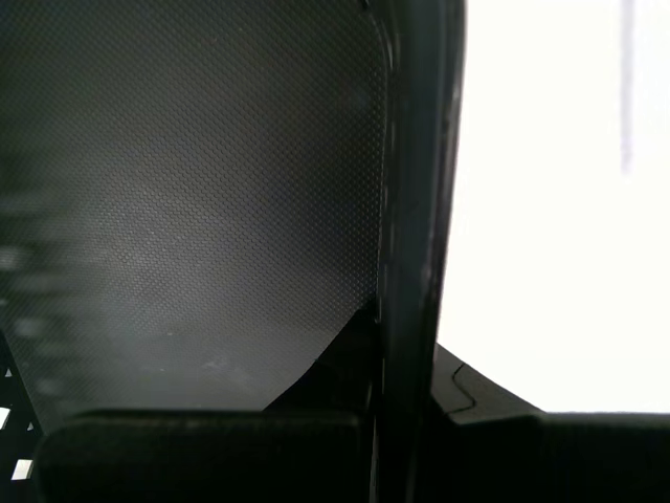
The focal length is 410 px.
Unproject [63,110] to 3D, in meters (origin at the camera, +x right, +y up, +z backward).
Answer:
(-0.090, 0.046, -0.128)

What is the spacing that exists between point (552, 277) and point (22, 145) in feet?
1.05

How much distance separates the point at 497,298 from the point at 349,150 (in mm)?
239

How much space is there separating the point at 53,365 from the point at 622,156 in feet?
1.16

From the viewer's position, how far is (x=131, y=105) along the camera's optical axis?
0.12 metres

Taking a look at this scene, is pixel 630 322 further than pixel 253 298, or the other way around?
pixel 630 322

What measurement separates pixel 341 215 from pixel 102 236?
0.282 feet

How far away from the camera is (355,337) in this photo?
0.09 metres

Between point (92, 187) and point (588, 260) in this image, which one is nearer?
point (92, 187)

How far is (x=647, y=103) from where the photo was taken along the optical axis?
0.27 m

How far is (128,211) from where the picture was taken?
136 mm

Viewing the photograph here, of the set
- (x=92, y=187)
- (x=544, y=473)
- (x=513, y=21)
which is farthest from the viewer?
(x=513, y=21)

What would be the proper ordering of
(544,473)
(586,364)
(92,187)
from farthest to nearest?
1. (586,364)
2. (92,187)
3. (544,473)

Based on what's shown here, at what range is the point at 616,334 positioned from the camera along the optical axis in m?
0.30

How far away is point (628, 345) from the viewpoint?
29.7cm

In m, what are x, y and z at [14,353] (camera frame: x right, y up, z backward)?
(-0.134, -0.041, -0.164)

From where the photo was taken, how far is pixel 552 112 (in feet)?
0.94

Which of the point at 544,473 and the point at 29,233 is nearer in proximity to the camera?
the point at 544,473

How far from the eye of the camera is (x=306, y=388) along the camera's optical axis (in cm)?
6.5

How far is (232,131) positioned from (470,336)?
26.5 centimetres

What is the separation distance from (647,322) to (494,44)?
0.756 ft

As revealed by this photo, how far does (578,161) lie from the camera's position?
0.29 m

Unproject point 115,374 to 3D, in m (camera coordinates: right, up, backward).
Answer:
(-0.090, -0.048, -0.160)
